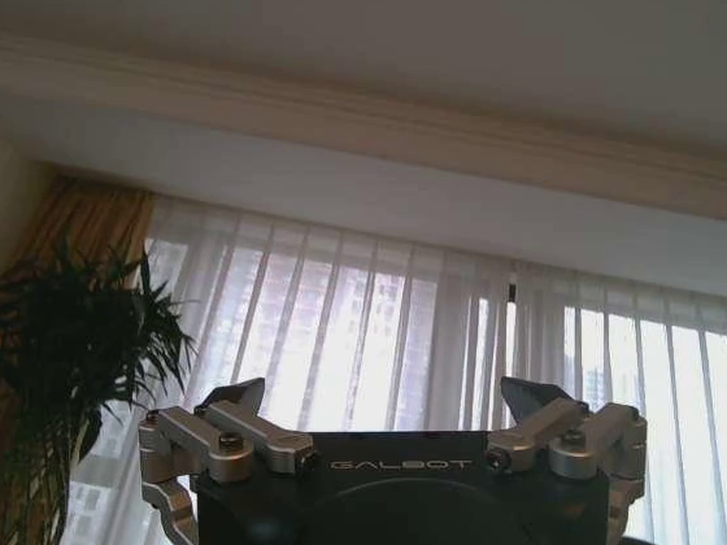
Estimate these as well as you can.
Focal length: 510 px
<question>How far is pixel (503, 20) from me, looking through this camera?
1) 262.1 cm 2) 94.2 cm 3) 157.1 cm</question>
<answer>3</answer>
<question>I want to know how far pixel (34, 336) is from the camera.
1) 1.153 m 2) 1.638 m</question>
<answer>2</answer>
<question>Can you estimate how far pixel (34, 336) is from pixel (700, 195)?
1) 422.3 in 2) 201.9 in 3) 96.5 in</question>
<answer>3</answer>
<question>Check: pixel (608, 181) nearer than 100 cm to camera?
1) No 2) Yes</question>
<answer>1</answer>
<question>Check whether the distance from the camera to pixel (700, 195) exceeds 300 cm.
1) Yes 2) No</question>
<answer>2</answer>
